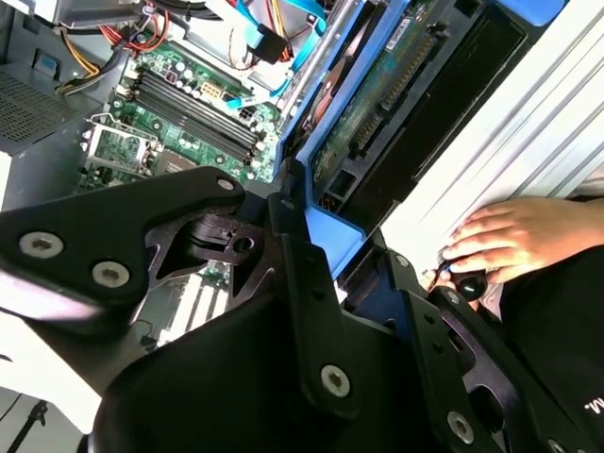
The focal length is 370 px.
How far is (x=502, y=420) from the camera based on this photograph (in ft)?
0.301

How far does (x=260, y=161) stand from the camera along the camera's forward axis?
41.9 cm

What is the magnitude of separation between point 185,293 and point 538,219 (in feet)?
1.429

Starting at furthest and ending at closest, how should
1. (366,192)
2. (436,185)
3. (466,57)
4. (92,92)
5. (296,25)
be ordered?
(436,185) > (92,92) > (296,25) > (366,192) > (466,57)

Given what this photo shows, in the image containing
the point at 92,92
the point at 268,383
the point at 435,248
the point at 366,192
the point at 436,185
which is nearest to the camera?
the point at 268,383

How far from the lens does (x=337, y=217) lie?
0.428ft

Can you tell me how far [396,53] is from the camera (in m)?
0.119

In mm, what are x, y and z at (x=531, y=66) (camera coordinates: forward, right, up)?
(386, 242, 165)

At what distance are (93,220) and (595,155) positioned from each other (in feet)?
1.752

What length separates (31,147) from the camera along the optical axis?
0.290 m

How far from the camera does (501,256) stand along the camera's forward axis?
439 millimetres

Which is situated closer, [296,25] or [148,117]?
[296,25]

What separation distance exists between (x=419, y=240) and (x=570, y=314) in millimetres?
253

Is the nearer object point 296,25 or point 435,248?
point 296,25

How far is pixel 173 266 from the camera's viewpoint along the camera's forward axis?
0.101 meters

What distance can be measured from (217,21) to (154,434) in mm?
385

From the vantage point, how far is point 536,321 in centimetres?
57.5

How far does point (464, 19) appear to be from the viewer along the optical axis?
0.346 feet

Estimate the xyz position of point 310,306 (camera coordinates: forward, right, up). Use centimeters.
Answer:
(7.9, 0.2, -1.7)

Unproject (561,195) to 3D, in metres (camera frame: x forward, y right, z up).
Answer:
(0.462, 0.325, 0.036)

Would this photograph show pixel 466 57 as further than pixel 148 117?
No

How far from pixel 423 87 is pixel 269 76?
0.298m

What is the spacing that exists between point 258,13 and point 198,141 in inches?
5.75
